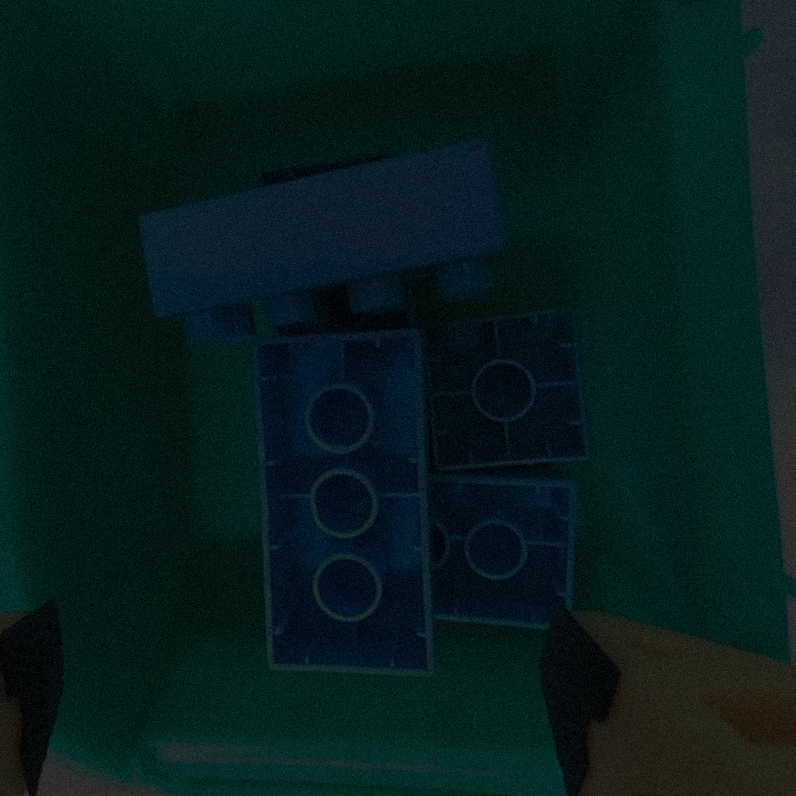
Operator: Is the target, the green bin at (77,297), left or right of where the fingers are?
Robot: Left
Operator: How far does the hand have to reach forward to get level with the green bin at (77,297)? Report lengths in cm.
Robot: 6.8 centimeters
